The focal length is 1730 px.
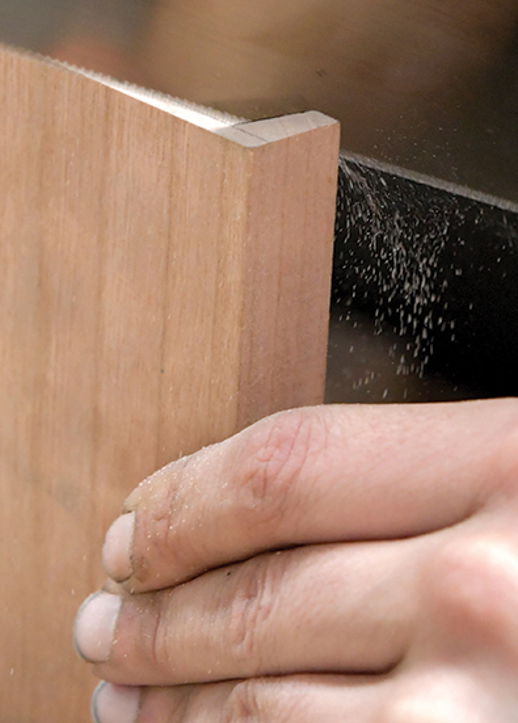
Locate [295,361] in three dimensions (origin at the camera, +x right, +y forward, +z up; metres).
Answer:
(0.01, 0.44, 0.00)

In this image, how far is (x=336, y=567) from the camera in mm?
398

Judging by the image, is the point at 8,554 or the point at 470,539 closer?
the point at 470,539

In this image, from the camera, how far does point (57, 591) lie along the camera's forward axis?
0.50 m

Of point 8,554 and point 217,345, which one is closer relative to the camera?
point 217,345

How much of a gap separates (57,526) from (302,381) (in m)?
0.09

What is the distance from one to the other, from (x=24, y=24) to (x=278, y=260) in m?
0.11

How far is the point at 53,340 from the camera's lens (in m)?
0.48

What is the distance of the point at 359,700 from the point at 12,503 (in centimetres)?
15

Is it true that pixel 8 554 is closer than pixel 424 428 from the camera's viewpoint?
No

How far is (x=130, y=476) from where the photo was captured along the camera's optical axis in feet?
1.52

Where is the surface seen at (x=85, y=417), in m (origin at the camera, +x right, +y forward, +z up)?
(-0.05, 0.47, -0.02)

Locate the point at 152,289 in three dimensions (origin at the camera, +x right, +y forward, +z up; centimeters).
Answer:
(-3, 44, 2)

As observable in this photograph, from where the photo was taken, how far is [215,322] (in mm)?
427

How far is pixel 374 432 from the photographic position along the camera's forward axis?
1.33 feet

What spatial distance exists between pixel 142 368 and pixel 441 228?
9cm

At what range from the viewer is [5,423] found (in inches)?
19.7

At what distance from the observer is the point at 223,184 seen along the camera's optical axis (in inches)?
16.2

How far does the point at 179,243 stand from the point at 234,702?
4.4 inches

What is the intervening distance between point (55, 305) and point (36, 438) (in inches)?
1.7

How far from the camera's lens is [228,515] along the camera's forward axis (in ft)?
1.35
